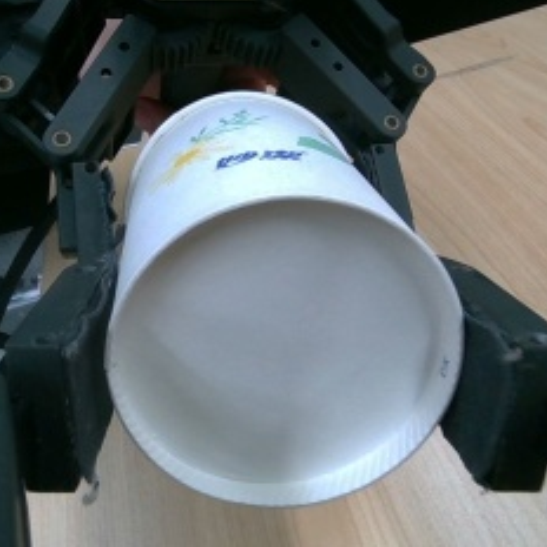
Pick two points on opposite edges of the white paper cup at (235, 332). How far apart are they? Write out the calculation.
Actual size ≈ 5.0 cm
Opposite edges: (125, 425), (387, 205)
Size in pixels = √((387 - 125)² + (425 - 205)²) = 342 px
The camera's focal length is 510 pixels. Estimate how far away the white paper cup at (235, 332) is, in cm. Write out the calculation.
Depth = focal length · actual size / size in pixels = 510 · 5.0 / 342 = 7.5 cm
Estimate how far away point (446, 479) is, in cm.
19.7
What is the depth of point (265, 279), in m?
0.074
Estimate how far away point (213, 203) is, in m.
0.071
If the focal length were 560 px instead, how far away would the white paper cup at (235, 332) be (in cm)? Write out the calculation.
Depth = focal length · actual size / size in pixels = 560 · 5.0 / 342 = 8.2 cm
